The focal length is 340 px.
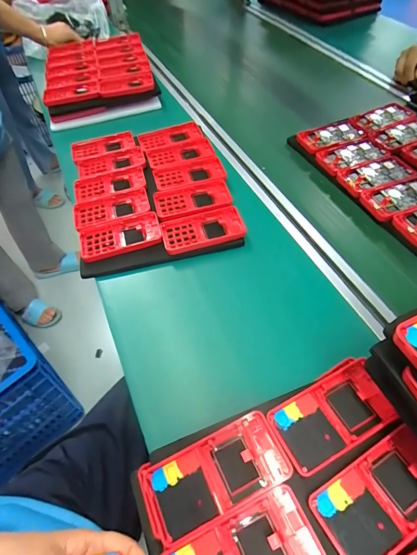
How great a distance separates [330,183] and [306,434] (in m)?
0.468

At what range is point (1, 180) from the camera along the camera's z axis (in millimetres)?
1103

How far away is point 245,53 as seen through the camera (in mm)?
1297

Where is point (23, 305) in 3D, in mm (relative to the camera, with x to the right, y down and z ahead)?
(-712, 108, 1327)

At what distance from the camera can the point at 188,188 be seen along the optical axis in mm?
603

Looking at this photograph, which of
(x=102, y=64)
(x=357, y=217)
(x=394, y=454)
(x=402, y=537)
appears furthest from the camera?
(x=102, y=64)

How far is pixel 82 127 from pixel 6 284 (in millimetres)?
714

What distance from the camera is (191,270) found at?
532mm

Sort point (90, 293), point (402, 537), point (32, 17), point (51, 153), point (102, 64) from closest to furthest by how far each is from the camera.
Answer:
point (402, 537), point (102, 64), point (32, 17), point (90, 293), point (51, 153)

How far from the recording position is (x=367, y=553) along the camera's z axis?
0.267m

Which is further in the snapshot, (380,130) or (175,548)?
(380,130)

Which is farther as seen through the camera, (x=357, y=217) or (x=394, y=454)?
(x=357, y=217)

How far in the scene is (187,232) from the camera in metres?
0.544

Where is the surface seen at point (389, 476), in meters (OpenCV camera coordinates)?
(0.160, 0.176, 0.305)

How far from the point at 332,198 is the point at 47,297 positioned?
4.041ft

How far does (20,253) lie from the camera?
4.428 ft

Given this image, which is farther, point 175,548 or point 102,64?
point 102,64

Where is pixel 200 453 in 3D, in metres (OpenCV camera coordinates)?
(-0.008, 0.162, 0.317)

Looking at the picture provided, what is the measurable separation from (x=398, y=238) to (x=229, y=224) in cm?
25.8

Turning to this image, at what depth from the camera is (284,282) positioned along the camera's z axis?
57.0cm

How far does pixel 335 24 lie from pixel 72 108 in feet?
3.721

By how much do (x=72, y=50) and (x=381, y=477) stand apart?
120.9cm

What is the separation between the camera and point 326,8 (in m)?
1.429
